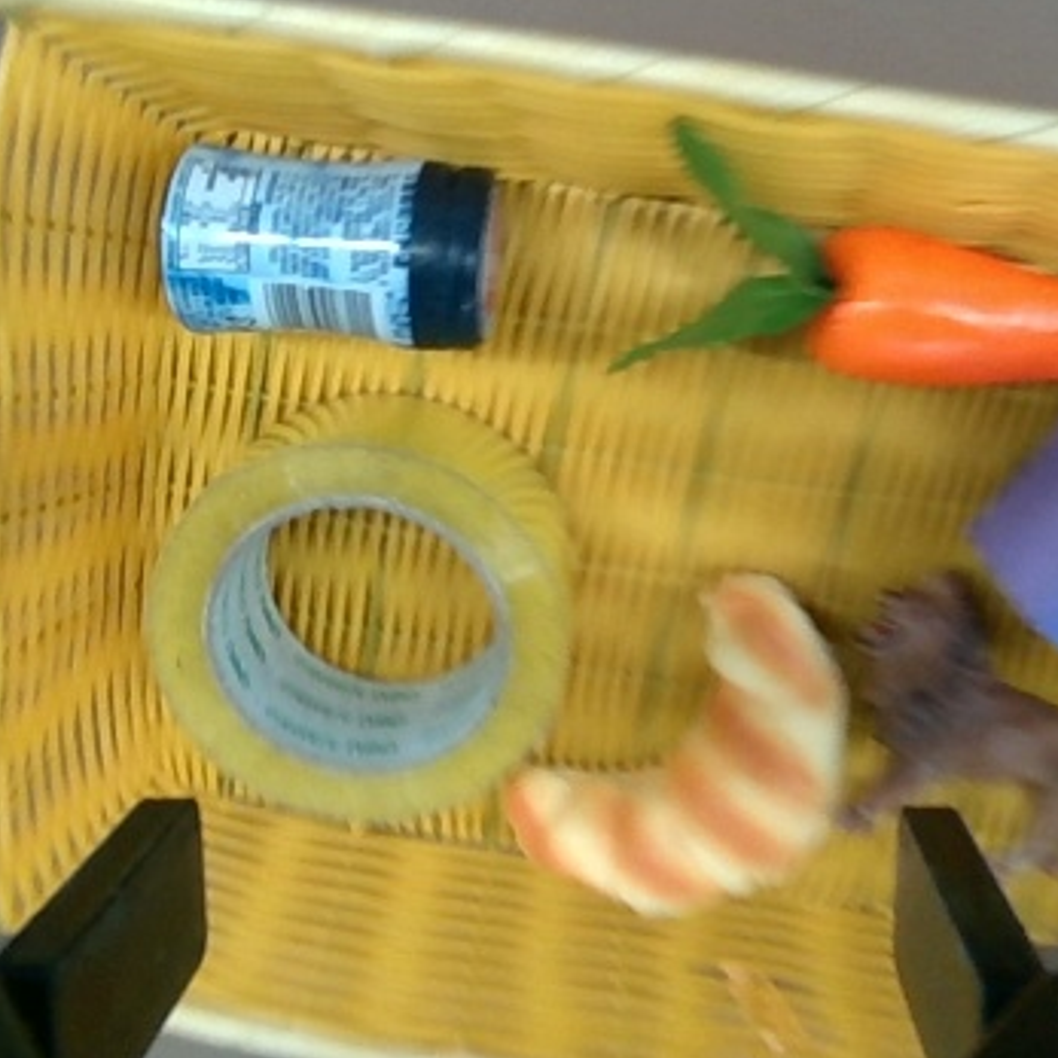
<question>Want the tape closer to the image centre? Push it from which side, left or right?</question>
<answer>Left.</answer>
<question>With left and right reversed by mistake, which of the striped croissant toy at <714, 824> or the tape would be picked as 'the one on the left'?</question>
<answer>The striped croissant toy.</answer>
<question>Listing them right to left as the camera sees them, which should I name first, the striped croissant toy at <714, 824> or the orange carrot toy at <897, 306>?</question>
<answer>The orange carrot toy.</answer>
